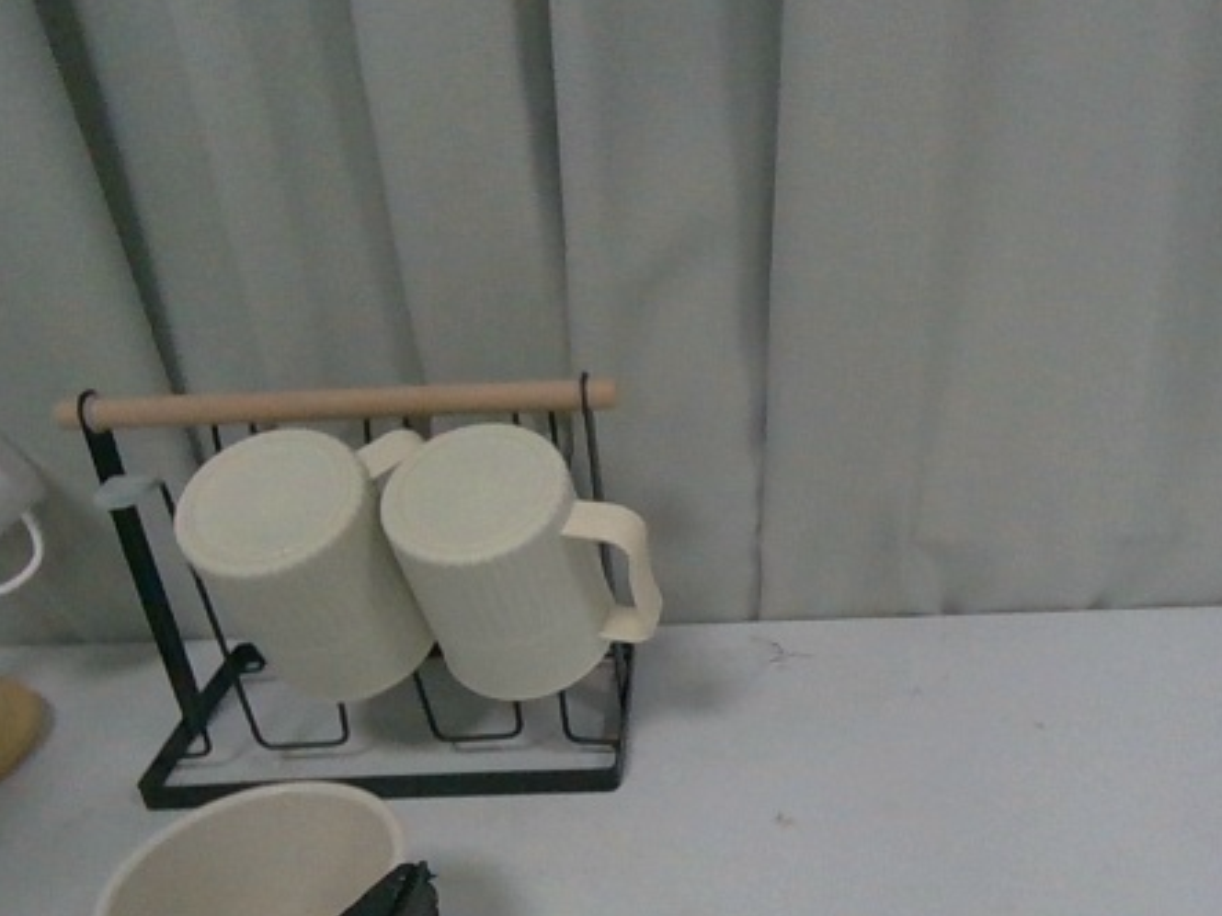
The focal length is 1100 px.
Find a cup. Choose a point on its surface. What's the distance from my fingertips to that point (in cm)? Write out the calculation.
Where the fingertips would meet: at (834, 870), depth: about 10.0 cm
Cup: at (492, 533), depth: about 41.9 cm
Ahead = object depth - fingertip depth = 41.9 - 10.0 = 31.9 cm
Right of the fingertips: about -10.6 cm
Down from the fingertips: about -5.7 cm
Total distance = sqrt(ahead^2 + right^2 + down^2) = sqrt(31.9^2 + (-10.6)^2 + (-5.7)^2) = 34.1 cm
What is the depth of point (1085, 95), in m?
0.48
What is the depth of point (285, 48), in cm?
45.3
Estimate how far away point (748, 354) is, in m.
0.54
